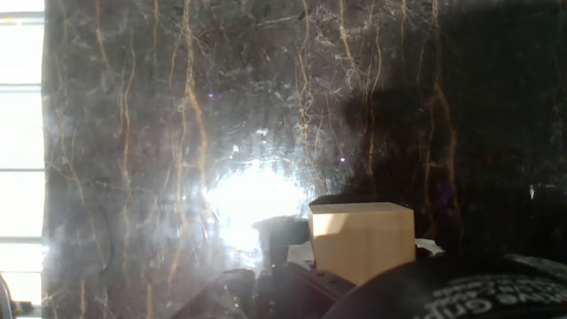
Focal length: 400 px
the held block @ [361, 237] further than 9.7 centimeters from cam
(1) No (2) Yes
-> 2
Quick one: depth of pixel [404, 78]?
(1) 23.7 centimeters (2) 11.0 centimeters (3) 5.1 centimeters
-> 1
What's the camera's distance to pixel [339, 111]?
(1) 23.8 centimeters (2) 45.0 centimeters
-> 1
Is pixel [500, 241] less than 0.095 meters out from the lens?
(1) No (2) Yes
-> 1
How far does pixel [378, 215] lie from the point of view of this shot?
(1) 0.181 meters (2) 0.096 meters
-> 1
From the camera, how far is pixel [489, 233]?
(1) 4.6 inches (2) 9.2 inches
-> 2
